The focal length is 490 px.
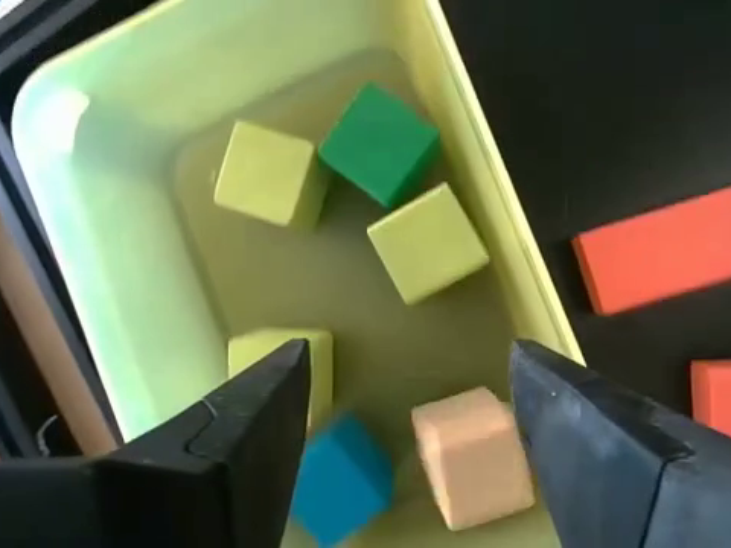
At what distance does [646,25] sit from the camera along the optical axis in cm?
17.3

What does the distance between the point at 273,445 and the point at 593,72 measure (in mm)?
171

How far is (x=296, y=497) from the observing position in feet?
0.522

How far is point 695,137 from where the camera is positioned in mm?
170

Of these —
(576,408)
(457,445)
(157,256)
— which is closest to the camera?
(576,408)

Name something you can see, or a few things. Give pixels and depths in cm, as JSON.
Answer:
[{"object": "tan cube", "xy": [466, 458], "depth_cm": 14.5}, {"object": "blue cube", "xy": [340, 475], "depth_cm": 15.9}, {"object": "green cube", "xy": [381, 140], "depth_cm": 15.6}]

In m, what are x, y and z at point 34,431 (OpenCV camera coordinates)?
(-0.136, 0.065, 0.202)

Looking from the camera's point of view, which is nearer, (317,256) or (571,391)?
(571,391)

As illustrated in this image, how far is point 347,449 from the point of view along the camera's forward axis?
6.45 inches

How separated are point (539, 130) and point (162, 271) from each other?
0.145 m

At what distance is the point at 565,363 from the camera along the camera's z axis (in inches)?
3.60

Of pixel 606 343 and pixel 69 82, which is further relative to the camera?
pixel 606 343

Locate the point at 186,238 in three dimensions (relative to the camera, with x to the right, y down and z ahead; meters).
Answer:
(-0.071, -0.014, 0.196)

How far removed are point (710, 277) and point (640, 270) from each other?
2.1 centimetres

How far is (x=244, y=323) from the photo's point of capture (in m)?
0.195

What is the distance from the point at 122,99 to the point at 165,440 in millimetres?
134

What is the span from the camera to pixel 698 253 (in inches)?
6.09

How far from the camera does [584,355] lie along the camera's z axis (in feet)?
0.582
